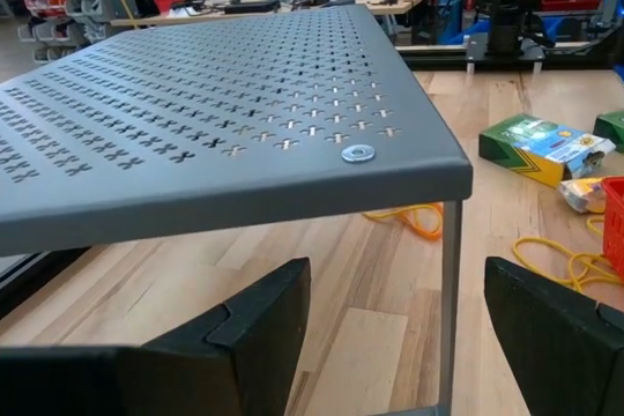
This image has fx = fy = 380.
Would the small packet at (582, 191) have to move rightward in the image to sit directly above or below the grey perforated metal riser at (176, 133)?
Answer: No
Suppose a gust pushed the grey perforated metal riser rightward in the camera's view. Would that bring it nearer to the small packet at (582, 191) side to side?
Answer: Yes
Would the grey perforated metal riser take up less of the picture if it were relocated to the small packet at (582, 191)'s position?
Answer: Yes
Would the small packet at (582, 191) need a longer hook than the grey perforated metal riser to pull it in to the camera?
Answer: Yes
